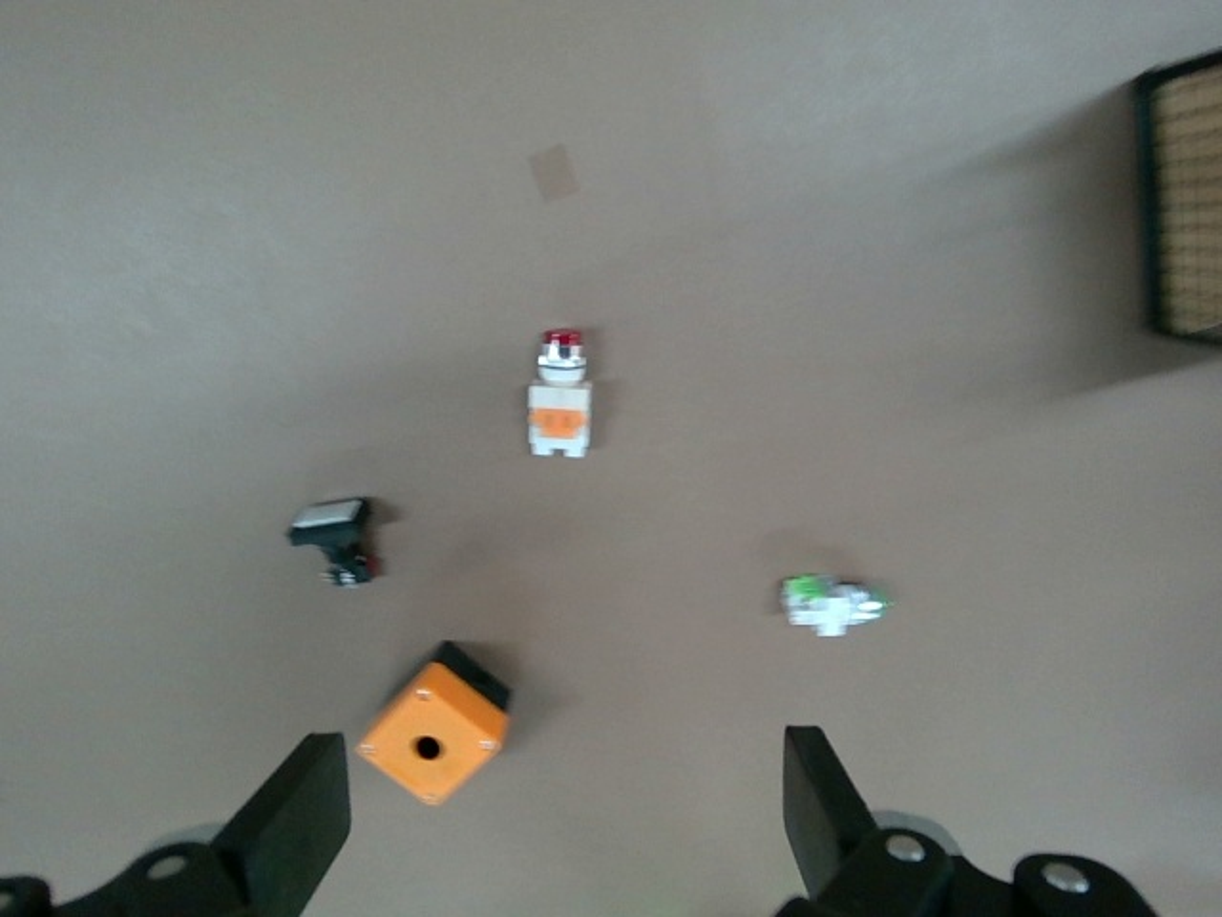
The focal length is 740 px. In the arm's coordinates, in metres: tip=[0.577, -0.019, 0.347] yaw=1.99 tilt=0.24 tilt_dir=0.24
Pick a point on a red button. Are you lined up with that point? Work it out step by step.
Red button: at (560, 398)
Where the gripper would land: (623, 390)
Error right in the picture ≈ -0.040 m
Error up in the picture ≈ 0.000 m
Picture right, in the arm's axes = (cos(yaw), sin(yaw)) = (cos(1.99), sin(1.99)) = (-0.407, 0.913)
Picture up, in the arm's axes = (-sin(yaw), cos(yaw)) = (-0.913, -0.407)
Move = error right × picture right + error up × picture up = -0.040 × (-0.407, 0.913) + 0.000 × (-0.913, -0.407) = (0.016, -0.037) m
Goal = tip + move = (0.577, -0.019) + (0.016, -0.037) = (0.593, -0.056) m
Distance to move = √(0.016² + (-0.037)²) = 0.040 m
Lined up (within 0.02 m)? 0.040 ≥ 0.02, so no
